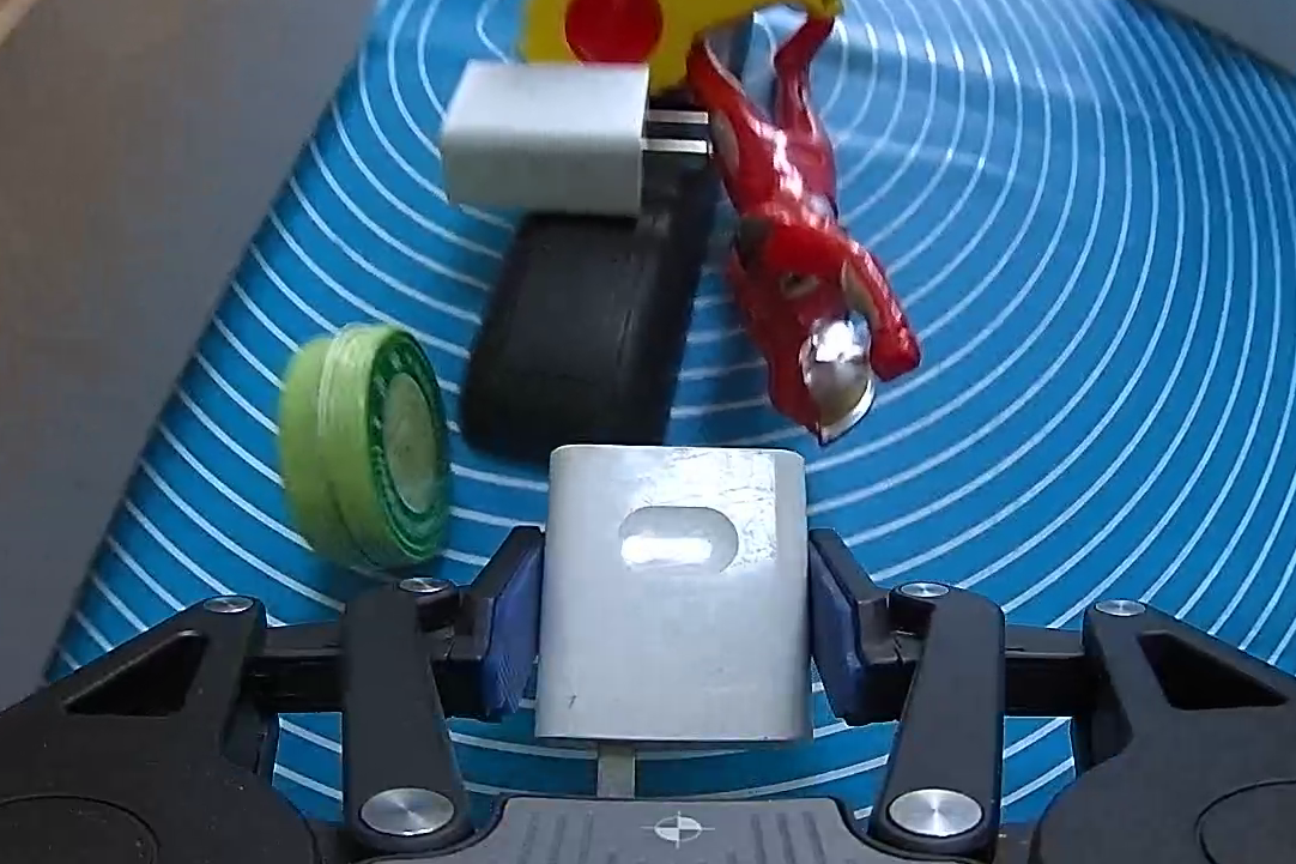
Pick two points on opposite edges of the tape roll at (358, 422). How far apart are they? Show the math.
Actual size ≈ 4.6 cm
Edges: (357, 327), (368, 567)
Size in the image = √((368 − 357)² + (567 − 327)²) = 240 px
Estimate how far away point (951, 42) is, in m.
0.284
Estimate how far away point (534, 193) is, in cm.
20.4
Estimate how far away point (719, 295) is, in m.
0.226
